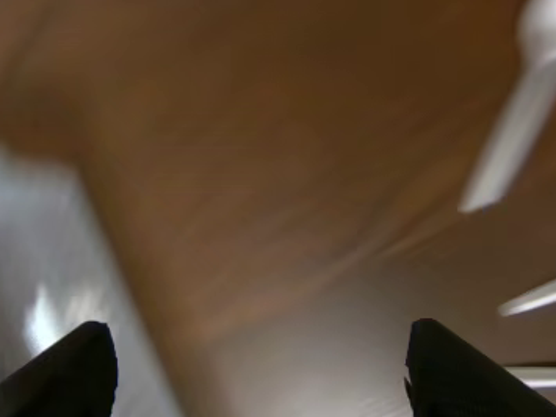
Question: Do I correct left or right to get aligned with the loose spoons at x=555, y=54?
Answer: Right, no doubt.

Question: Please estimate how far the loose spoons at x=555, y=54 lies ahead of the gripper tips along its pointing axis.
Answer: Approximately 25.0 cm.

